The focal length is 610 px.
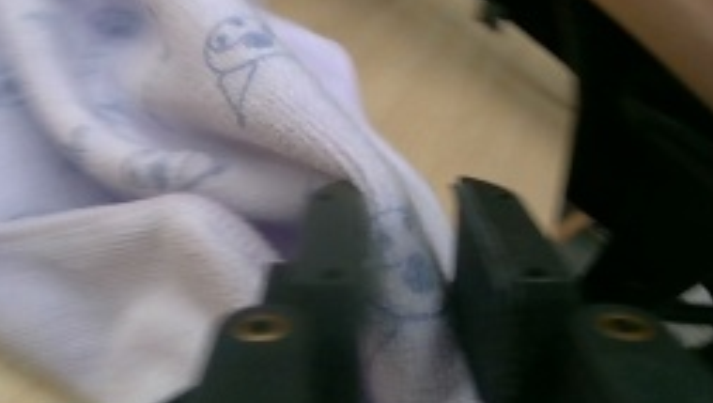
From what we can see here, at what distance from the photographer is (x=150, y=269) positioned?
0.458 feet

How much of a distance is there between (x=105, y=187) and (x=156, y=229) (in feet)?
0.137

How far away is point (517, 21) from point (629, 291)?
0.785 ft

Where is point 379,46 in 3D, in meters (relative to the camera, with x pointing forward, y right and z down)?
(0.349, 0.013, -0.089)

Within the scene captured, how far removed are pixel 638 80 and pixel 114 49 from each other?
0.364 metres

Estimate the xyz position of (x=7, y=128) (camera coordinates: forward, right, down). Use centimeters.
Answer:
(17.7, -10.3, -2.2)

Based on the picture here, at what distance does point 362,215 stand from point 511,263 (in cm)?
2.5

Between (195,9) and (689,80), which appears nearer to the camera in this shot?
(195,9)

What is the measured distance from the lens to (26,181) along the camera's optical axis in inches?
6.71

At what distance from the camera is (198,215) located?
139 mm

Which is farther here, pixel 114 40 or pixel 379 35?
pixel 379 35

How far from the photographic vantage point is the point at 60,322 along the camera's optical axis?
14.3 centimetres

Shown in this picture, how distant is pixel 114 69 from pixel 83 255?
7.2 centimetres

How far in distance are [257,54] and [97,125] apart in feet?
0.199

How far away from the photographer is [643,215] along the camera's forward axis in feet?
1.530

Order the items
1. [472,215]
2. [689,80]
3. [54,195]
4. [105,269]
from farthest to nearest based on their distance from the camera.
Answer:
[689,80] > [54,195] > [105,269] > [472,215]

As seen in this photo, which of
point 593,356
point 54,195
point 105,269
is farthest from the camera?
point 54,195

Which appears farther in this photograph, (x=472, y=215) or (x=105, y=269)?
(x=105, y=269)

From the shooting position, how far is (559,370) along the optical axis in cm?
7.6

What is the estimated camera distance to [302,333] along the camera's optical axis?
0.066 m

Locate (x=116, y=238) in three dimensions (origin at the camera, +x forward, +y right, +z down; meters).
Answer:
(0.138, -0.054, 0.008)

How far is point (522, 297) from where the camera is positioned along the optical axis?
7.4cm

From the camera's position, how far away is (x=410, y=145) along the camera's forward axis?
303mm
